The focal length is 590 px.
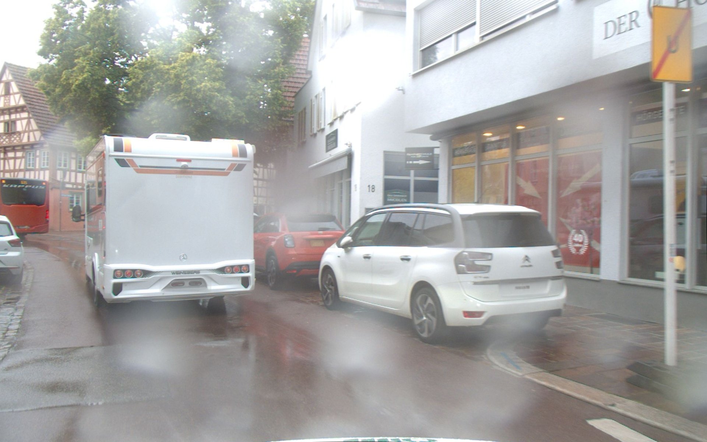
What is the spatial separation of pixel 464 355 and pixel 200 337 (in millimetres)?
4080

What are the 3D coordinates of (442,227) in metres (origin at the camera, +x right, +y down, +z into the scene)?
(1.02, 0.12, 7.23)

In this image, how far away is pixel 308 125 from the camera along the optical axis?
25414 mm

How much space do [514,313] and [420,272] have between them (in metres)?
1.22

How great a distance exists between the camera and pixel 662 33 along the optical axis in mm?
4940

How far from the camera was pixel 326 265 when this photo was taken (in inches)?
389

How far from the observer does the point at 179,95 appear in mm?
19999

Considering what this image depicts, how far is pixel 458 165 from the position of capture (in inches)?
528

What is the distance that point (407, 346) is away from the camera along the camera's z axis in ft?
23.3

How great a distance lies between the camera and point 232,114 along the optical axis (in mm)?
20006

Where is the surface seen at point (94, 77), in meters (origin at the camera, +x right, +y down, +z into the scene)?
(-9.22, -4.64, 20.71)

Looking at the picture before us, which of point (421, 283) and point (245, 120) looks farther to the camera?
point (245, 120)

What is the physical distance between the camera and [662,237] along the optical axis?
9.71 meters

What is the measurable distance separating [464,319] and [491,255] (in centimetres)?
77

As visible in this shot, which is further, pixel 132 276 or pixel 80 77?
pixel 80 77

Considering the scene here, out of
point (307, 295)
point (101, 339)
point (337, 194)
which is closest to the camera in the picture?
point (101, 339)

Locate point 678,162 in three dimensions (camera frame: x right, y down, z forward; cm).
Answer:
(475, -77, 884)

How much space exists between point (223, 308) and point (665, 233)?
6.87 metres

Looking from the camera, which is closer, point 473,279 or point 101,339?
point 473,279

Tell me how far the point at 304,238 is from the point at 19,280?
626cm

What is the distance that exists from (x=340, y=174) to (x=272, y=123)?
3.97 m

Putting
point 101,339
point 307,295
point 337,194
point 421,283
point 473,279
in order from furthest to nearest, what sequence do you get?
point 337,194 → point 307,295 → point 101,339 → point 421,283 → point 473,279

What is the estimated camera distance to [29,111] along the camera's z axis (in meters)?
39.9
